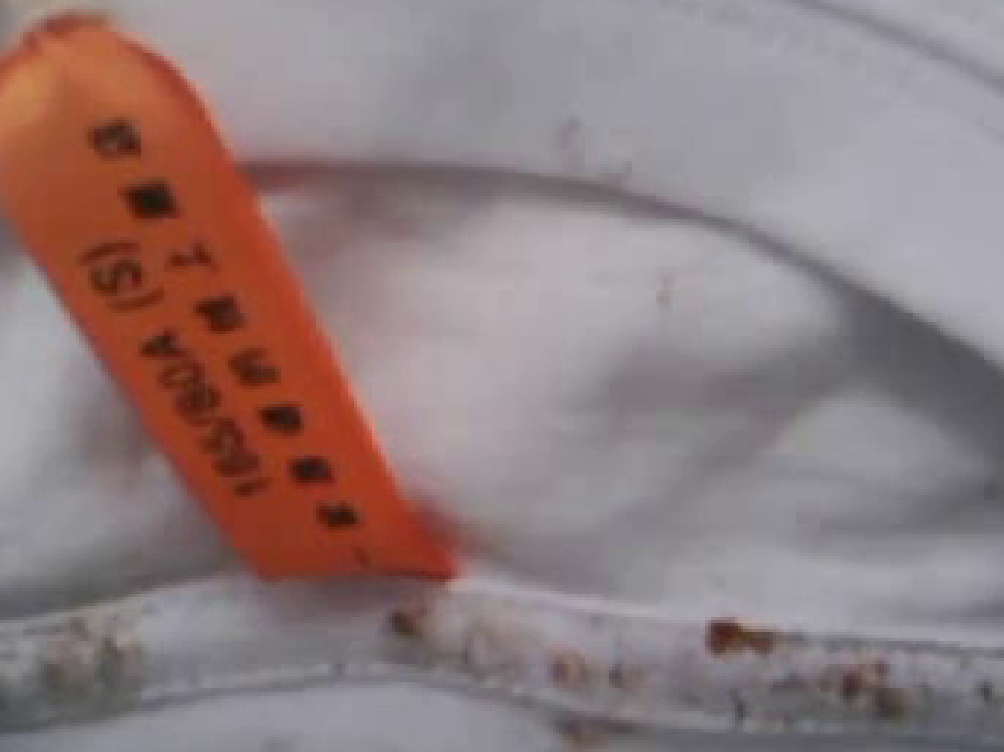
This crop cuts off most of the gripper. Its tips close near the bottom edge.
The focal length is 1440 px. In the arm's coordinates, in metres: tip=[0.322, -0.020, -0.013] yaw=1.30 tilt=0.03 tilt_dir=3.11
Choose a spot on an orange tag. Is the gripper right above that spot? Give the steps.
Orange tag: at (197, 320)
Spot straight below the gripper: (529, 719)
Offset right in the image: about -0.023 m
Offset up in the image: about 0.038 m
Image right, in the arm's axes = (cos(yaw), sin(yaw)) = (cos(1.30), sin(1.30)) = (0.267, 0.964)
Image up, in the arm's axes = (-sin(yaw), cos(yaw)) = (-0.964, 0.267)
Move = offset right * image right + offset up * image up = -0.023 * (0.267, 0.964) + 0.038 * (-0.964, 0.267) = (-0.043, -0.012) m
New position = tip + move = (0.322, -0.020) + (-0.043, -0.012) = (0.279, -0.032) m
Length of the move = sqrt((-0.043)^2 + (-0.012)^2) = 0.045 m
Lined up (within 0.02 m)? 0.045 >= 0.02, so no
